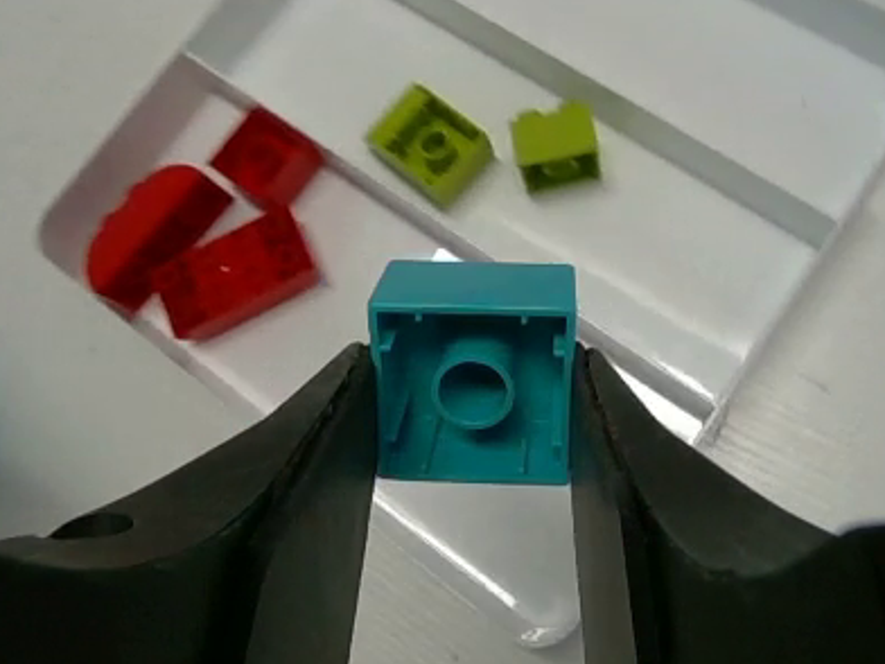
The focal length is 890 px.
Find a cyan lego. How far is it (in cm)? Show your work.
Pixel: (475, 337)
Edge pixels: (467, 482), (473, 263)
Span in the image = √((473 - 467)² + (482 - 263)²) = 219 px
True span ≈ 3.5 cm
Distance = focal length · true span / span in the image = 890 · 3.5 / 219 = 14.2 cm
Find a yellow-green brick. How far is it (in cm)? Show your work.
Pixel: (430, 143)
Edge pixels: (388, 108), (473, 179)
Span in the image = √((473 - 388)² + (179 - 108)²) = 111 px
True span ≈ 4.6 cm
Distance = focal length · true span / span in the image = 890 · 4.6 / 111 = 36.9 cm
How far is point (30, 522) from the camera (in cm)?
36.0
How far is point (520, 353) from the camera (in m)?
0.142
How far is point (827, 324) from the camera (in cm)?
33.5
